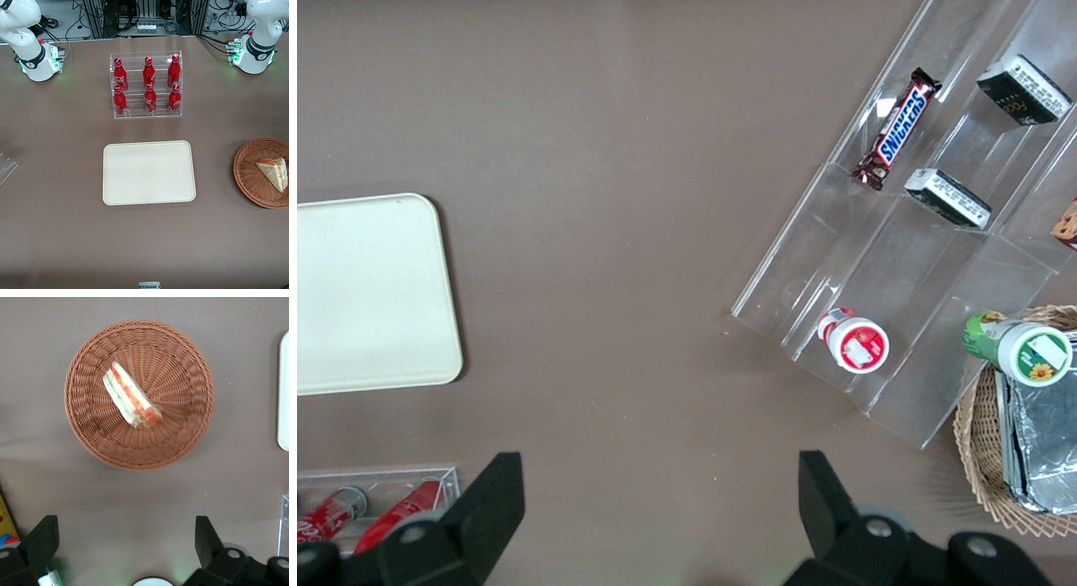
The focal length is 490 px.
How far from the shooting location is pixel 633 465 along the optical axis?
666 mm

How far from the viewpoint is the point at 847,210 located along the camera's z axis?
60.3 cm

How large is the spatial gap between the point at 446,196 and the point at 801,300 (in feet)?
1.553

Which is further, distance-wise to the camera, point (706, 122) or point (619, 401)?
point (619, 401)

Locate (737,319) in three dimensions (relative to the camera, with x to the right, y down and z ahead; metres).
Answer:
(0.056, 0.040, 0.631)

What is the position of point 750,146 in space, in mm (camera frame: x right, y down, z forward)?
(70, -177, 597)

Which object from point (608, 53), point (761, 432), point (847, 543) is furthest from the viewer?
point (761, 432)

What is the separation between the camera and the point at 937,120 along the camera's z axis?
568 mm

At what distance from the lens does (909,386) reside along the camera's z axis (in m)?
0.562

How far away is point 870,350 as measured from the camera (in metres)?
0.430

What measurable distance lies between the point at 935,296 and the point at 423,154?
2.186 ft

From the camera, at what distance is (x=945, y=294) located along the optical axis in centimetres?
59.4

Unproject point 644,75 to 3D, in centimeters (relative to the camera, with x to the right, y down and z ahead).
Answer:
(-6.0, -26.0, 58.9)

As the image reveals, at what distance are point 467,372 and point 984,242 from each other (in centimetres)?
65.7

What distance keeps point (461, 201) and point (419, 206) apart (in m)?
0.054

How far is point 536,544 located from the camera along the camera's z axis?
690 mm

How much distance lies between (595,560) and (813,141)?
64.0 centimetres

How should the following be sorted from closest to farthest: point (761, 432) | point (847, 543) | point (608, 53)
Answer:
1. point (847, 543)
2. point (608, 53)
3. point (761, 432)

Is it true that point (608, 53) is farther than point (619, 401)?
No

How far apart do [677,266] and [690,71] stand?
23.6cm

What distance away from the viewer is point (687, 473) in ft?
2.180

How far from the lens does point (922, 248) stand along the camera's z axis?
1.984ft
